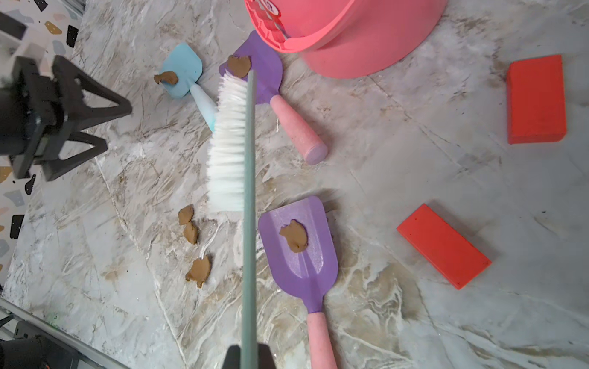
Measured from the camera, the closer of the white-bristled brush near column 228, row 141 and point column 520, row 228 is the white-bristled brush near column 228, row 141.
Measured in 3D, the distance from the white-bristled brush near column 228, row 141 to point column 520, row 228 is 236 mm.
As the crow flies, point column 120, row 177 to point column 80, row 3 is 596 mm.
